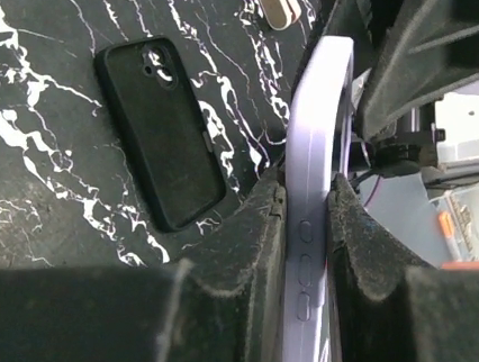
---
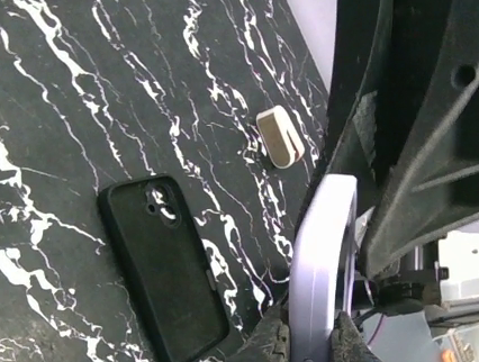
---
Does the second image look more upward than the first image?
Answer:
yes
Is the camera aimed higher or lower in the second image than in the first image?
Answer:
higher
